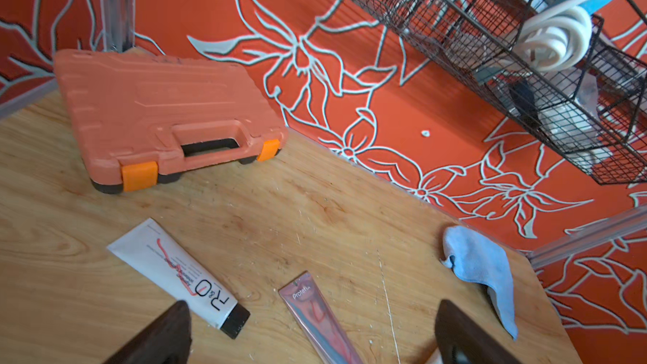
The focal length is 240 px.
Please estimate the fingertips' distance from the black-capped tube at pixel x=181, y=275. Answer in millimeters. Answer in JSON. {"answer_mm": 217}
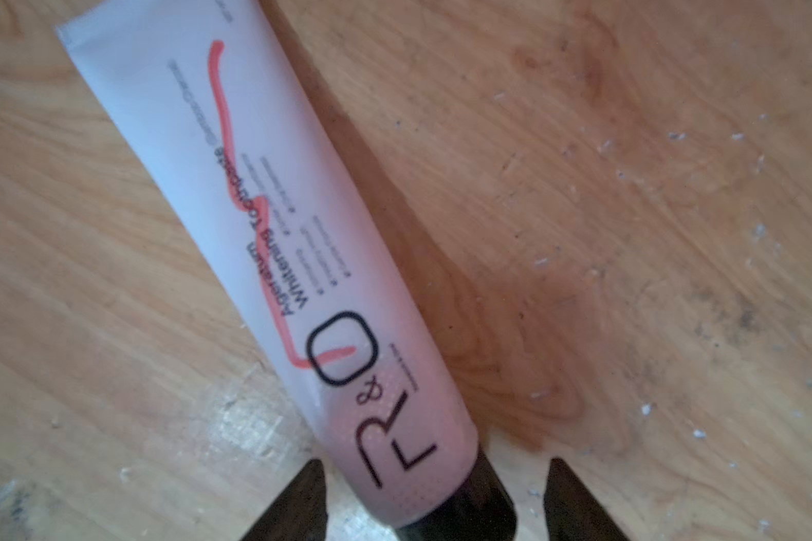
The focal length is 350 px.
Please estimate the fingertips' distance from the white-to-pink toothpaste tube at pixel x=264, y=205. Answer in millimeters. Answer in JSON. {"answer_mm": 79}
